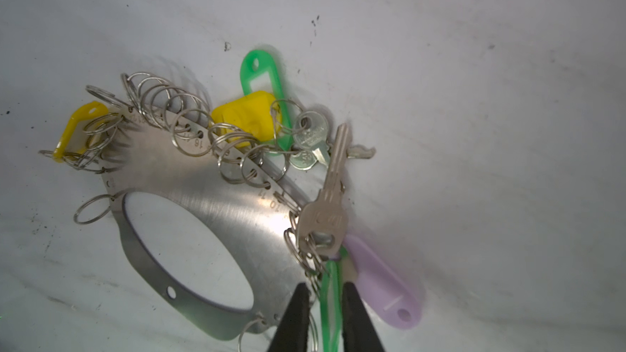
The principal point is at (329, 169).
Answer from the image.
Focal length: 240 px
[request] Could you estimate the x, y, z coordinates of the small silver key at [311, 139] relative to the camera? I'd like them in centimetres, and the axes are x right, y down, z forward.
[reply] (-0.5, -1.0, 11.3)
